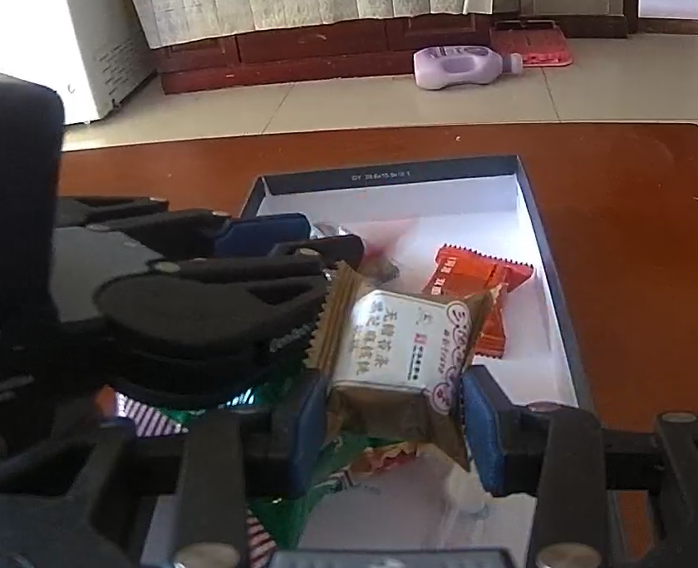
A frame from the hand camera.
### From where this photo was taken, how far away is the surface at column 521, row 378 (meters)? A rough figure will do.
0.28 m.

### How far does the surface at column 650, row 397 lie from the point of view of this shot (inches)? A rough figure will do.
Close to 10 in.

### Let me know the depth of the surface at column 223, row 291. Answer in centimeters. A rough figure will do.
About 17 cm.

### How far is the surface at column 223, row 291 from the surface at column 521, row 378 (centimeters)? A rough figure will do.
The distance is about 16 cm.

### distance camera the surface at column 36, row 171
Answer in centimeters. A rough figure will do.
Approximately 12 cm.

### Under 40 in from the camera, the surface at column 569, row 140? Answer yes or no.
Yes.

